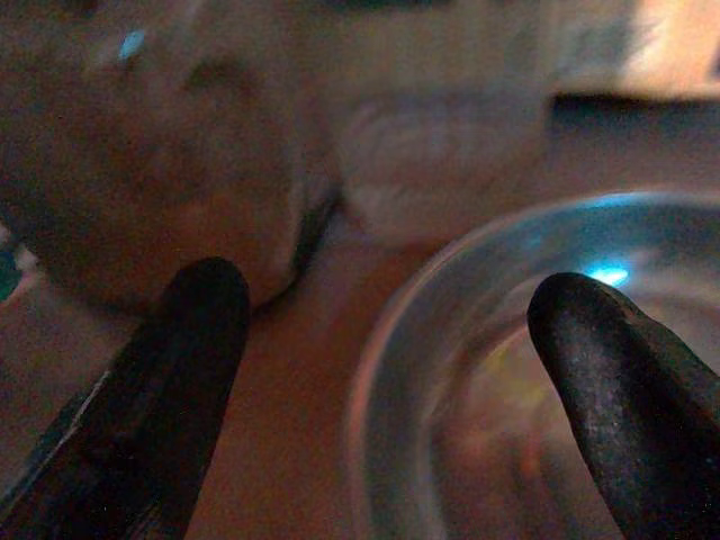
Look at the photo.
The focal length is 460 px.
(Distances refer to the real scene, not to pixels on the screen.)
Work out how far the point at (682, 122) is from the point at (703, 250).
Approximately 10.1 centimeters.
the depth at the point at (627, 434)?
Approximately 7.1 centimeters.
Work out how far the point at (479, 284) is from the camera's viewpoint.
Approximately 14.9 centimeters.
